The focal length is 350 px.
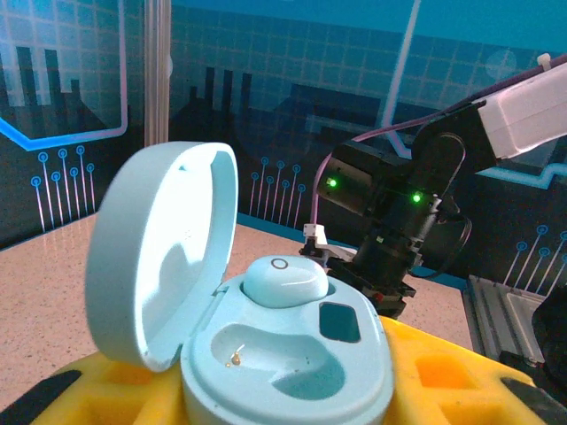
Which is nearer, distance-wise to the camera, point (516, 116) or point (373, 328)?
point (373, 328)

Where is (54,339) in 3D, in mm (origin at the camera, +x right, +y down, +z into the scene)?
(-263, 147, 392)

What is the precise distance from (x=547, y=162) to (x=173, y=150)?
0.679m

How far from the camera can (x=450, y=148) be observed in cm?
29.5

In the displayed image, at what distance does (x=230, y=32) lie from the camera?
26.91 inches

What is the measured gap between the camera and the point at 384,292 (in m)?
0.346

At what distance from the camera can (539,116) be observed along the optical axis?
0.277 m

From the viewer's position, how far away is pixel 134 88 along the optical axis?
729 millimetres

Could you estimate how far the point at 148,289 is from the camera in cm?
8.6

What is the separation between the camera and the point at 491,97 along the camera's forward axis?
28.5 centimetres

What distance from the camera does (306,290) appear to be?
0.306 feet

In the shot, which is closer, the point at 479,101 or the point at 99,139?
the point at 479,101

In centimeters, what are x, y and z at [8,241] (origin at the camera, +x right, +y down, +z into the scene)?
(-45.5, 4.8, 56.4)

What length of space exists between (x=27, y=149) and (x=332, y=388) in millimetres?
660

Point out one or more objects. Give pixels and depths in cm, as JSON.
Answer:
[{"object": "lid", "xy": [159, 249], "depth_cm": 9.2}, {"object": "pale blue charging case", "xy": [292, 372], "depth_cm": 7.5}]

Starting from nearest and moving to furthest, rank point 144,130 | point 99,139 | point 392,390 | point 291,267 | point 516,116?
point 392,390, point 291,267, point 516,116, point 99,139, point 144,130

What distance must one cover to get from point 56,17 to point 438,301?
774 mm

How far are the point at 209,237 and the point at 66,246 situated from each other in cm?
54.7
